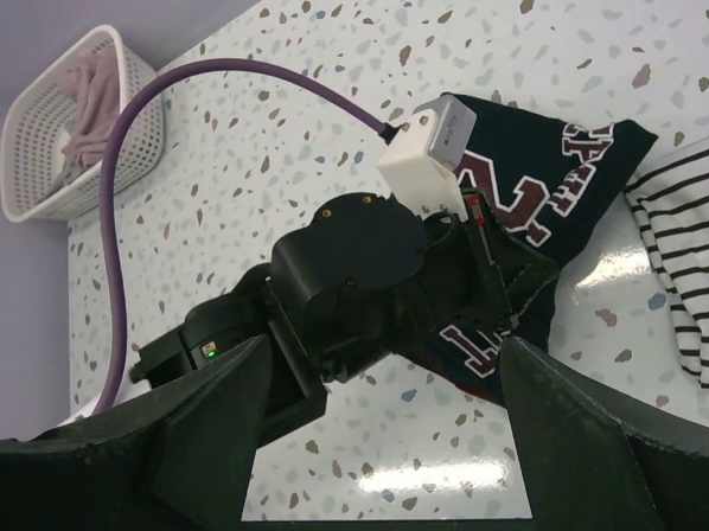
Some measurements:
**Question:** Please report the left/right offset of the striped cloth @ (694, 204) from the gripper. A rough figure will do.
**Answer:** 0.24m right.

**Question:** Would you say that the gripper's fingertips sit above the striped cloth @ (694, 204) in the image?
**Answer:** No.

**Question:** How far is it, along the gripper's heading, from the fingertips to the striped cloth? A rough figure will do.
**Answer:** Approx. 0.21m.

